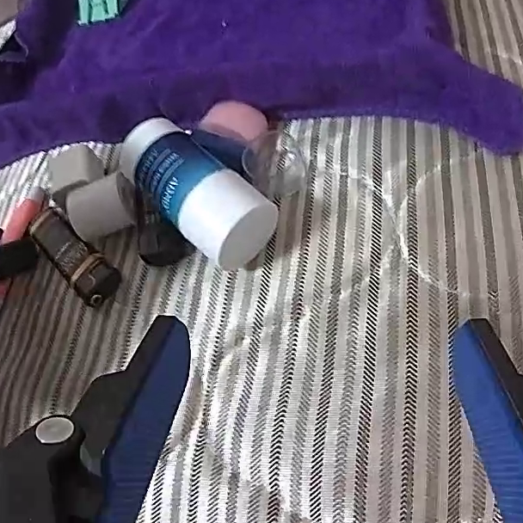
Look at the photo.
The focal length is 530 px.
gripper opening for the blue-and-white Vaseline lotion bottle (centimetres): 3.4
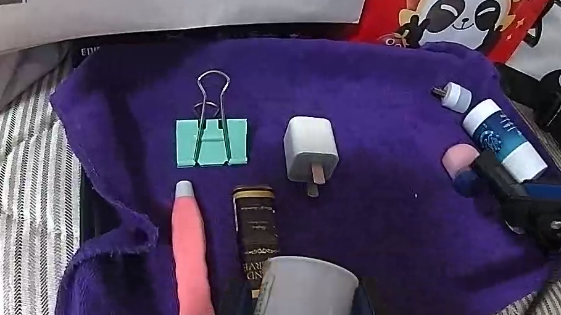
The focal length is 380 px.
gripper opening for the white charger plug (centimetres): 2.9
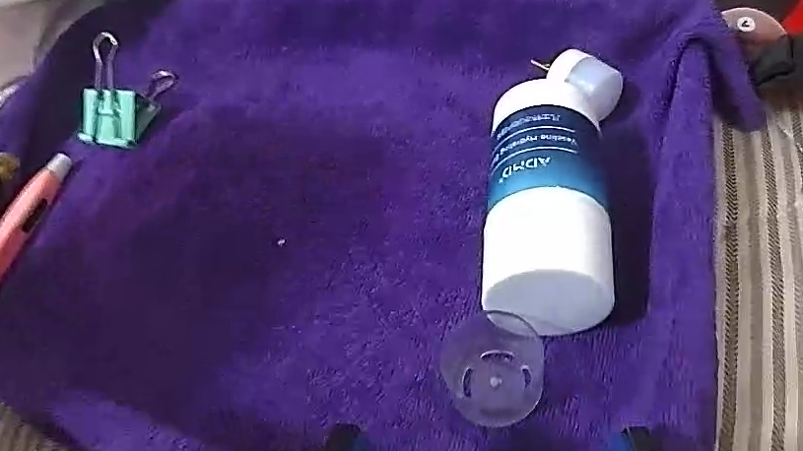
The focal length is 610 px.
gripper opening for the bottle (centimetres): 3.3
